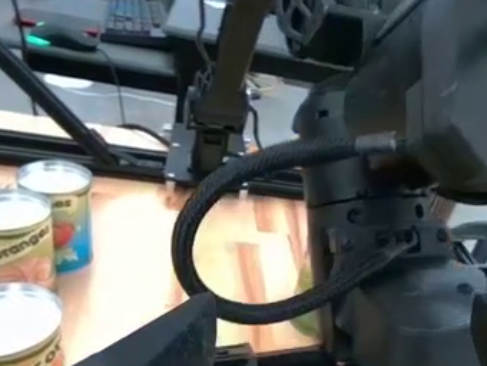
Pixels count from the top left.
> Tapping the yellow-green can at (x=6, y=216) on its right edge sends it which way, toward the centre or away from the centre of the image?
away from the centre
> To tow the yellow-green can at (x=6, y=216) toward the nearer side edge of the picture, do you pull it right?
no
> Treated as a south-up map, would the silver lid at (x=3, y=320) lie to the north of the yellow-green can at (x=6, y=216)?
yes
> If the hand sits mid-frame, which side of it, right or left, has less room to spare because of the silver lid at (x=3, y=320)?
left
